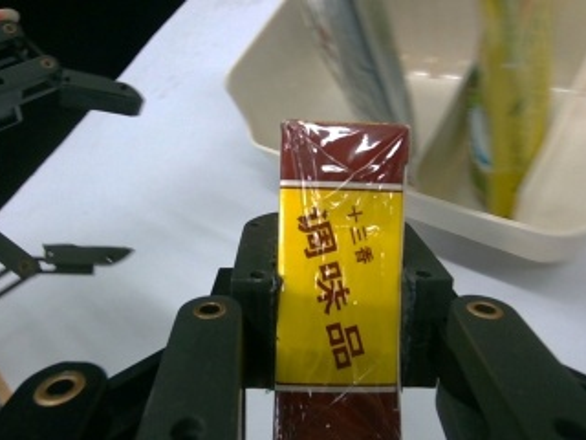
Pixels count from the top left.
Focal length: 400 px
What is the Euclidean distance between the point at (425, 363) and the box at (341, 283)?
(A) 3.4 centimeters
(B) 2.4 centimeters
(B) 2.4 centimeters
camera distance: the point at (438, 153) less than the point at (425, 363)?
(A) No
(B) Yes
(A) No
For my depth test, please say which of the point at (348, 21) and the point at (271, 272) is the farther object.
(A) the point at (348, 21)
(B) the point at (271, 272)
(A) the point at (348, 21)
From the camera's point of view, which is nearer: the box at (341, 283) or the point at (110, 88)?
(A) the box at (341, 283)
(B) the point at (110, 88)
(A) the box at (341, 283)
